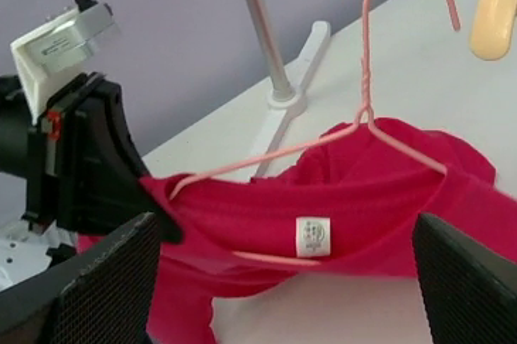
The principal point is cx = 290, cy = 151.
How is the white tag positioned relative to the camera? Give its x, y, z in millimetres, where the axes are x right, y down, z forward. (17, 55, 393)
